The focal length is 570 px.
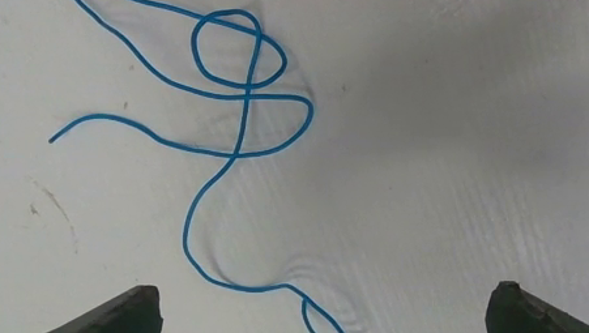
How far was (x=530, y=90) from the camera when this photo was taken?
185 millimetres

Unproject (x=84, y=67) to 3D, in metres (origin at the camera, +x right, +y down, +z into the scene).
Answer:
(-0.090, -0.042, 0.254)

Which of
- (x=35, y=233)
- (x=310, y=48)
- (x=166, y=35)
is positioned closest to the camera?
(x=310, y=48)

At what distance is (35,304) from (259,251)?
0.15 m

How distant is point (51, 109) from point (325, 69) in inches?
5.32

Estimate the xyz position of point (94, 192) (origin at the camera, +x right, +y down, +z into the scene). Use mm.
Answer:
(-94, 13, 272)

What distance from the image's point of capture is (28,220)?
0.968 feet

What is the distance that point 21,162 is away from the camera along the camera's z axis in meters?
0.28

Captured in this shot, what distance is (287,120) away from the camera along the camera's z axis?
223mm

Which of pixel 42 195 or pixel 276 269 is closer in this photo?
pixel 276 269

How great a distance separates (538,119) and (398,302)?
9.0cm

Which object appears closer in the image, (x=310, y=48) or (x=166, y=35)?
(x=310, y=48)

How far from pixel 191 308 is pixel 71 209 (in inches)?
3.01

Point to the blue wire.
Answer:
(223, 97)

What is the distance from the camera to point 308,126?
0.22 m

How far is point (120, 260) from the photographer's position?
0.912ft

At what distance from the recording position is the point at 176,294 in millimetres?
270

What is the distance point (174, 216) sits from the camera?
25.8 cm
